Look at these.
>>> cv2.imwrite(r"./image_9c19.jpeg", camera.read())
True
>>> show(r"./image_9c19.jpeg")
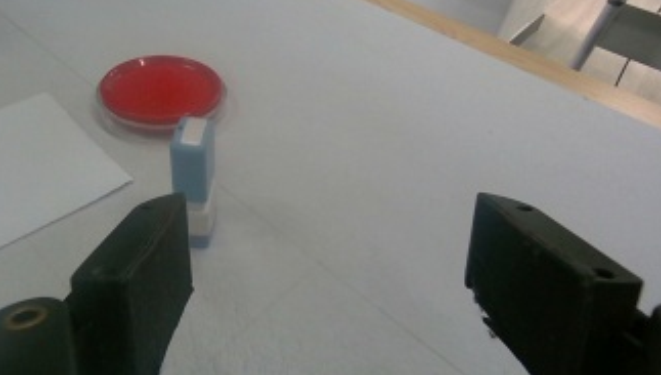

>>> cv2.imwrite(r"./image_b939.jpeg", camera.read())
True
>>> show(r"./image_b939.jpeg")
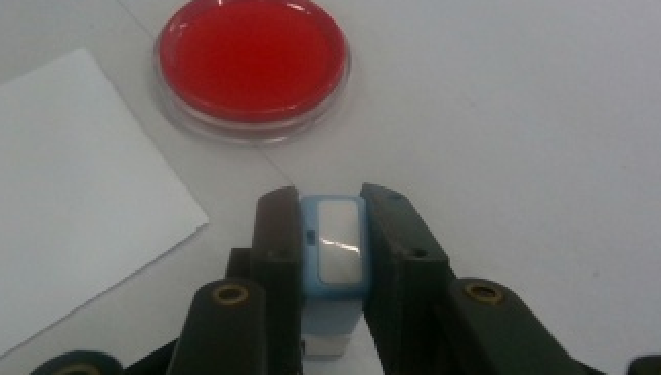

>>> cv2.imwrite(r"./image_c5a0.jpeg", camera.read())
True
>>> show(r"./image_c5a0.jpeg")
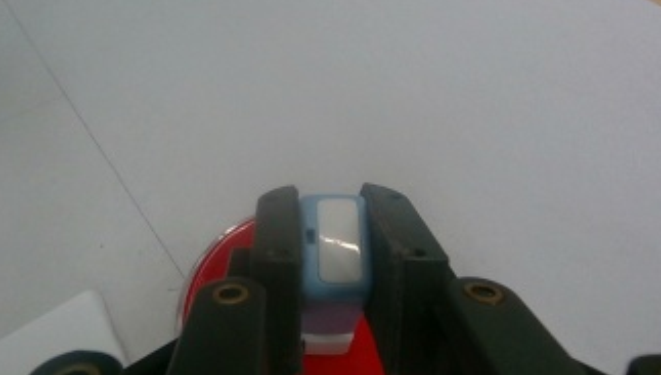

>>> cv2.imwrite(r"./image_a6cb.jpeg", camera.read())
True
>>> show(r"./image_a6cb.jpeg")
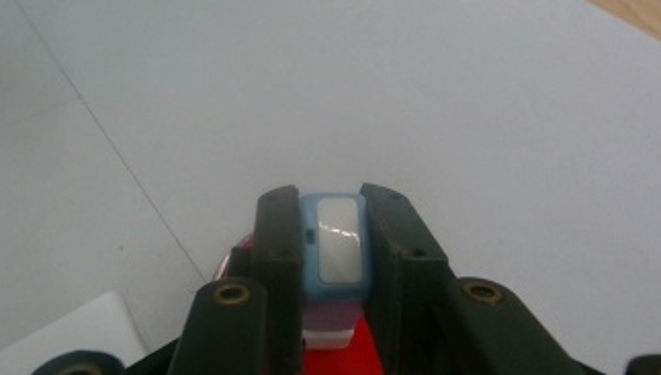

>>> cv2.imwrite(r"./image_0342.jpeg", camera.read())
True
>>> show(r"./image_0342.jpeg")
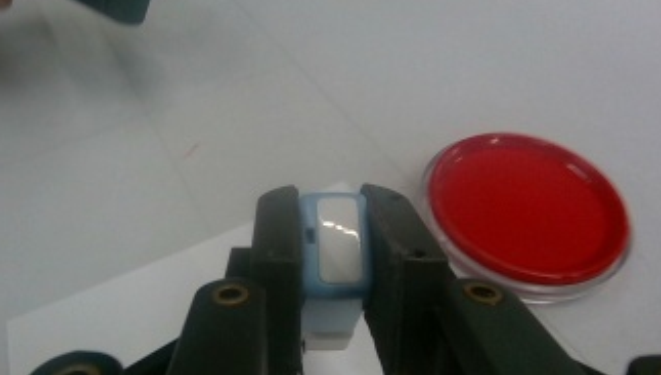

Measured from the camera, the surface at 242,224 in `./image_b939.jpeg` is 0.155 m away.
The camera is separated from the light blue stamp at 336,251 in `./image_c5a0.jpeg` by 0.089 m.
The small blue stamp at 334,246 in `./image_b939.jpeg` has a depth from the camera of 0.089 m.
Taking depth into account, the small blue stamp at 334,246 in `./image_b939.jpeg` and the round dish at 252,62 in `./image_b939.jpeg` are 0.113 m apart.
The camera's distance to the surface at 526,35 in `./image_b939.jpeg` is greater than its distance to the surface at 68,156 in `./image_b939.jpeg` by 0.069 m.
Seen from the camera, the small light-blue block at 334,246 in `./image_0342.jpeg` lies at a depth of 0.089 m.
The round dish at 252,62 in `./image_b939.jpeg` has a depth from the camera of 0.178 m.
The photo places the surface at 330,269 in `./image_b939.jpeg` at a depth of 0.087 m.
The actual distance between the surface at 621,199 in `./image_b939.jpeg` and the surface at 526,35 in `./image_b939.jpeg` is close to 0.092 m.
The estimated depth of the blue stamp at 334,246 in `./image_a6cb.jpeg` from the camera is 0.090 m.
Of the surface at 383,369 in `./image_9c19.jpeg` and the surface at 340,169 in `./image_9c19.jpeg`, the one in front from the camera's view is the surface at 383,369 in `./image_9c19.jpeg`.
